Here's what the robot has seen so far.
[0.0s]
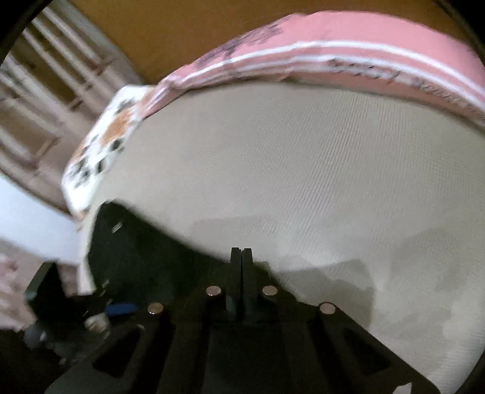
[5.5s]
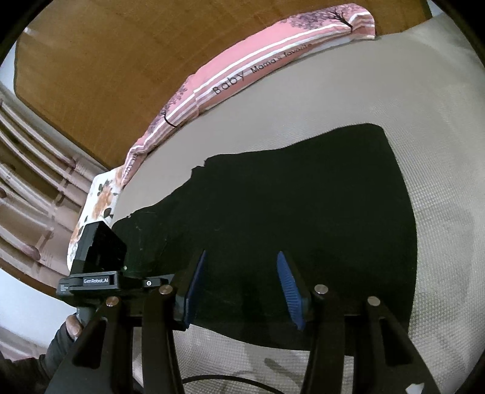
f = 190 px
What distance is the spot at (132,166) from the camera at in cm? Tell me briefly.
I'd estimate 68.4 cm.
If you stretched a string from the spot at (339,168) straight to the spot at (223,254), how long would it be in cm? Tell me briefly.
Roughly 14.7 cm in a straight line.
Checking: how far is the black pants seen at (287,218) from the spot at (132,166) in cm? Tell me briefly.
Around 74.0 cm.
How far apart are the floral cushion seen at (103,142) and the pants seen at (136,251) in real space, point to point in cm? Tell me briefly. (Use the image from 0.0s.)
Estimated: 60.0 cm.
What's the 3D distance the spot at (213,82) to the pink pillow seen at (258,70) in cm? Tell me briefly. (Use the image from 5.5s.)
About 12.1 cm, straight-line.
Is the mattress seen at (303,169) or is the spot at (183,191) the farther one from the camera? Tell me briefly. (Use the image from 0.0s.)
The spot at (183,191) is deeper.
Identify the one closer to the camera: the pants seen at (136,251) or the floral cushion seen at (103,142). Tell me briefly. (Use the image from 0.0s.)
The pants, by the look of it.
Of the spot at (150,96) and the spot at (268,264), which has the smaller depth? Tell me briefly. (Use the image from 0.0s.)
The spot at (268,264) is nearer the lens.
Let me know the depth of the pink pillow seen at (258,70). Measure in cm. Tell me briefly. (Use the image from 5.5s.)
I'd estimate 37.1 cm.
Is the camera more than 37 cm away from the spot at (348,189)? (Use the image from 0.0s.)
no
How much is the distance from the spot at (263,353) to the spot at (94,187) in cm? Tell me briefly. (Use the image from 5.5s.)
Estimated: 113.2 cm.
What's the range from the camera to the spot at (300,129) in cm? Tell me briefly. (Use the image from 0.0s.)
Approximately 21.0 cm.
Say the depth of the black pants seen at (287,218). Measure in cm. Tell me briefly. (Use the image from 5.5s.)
17.0 cm from the camera.
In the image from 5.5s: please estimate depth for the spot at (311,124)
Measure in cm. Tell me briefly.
Around 22.5 cm.
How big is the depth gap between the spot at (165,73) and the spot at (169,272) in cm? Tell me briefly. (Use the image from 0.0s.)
It's 50.7 cm farther away.
